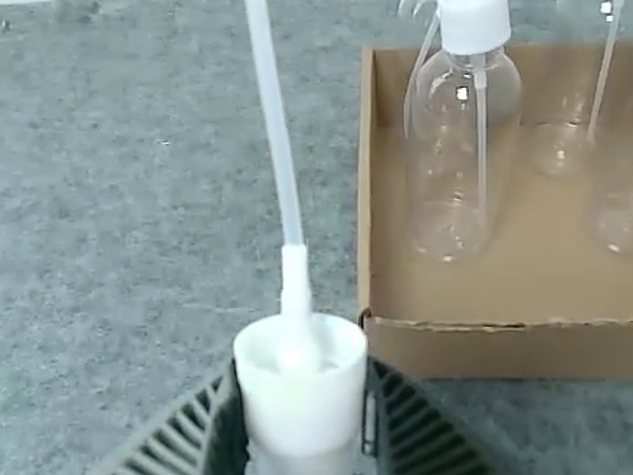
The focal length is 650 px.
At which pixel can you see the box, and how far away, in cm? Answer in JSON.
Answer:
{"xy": [561, 343], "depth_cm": 24.7}

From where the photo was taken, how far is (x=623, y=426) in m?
0.251

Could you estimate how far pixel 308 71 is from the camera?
1.365 feet

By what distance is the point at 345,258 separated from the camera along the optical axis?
326 millimetres

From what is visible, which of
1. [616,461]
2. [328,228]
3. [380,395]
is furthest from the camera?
[328,228]

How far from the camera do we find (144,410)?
280 mm

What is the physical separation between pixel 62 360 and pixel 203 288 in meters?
0.072

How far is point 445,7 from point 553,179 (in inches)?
5.95

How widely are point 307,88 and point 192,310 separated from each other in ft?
0.546

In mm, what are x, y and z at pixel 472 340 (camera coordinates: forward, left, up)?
(248, -60, -40)

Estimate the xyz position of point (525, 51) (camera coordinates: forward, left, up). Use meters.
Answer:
(0.347, -0.110, 0.097)

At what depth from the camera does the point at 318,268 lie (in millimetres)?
322

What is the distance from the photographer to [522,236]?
33.7 cm

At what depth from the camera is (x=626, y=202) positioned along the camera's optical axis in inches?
12.49

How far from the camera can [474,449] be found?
0.319 feet

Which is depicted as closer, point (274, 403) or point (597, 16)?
point (274, 403)

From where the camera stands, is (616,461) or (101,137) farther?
(101,137)

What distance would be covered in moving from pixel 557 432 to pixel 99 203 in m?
0.253
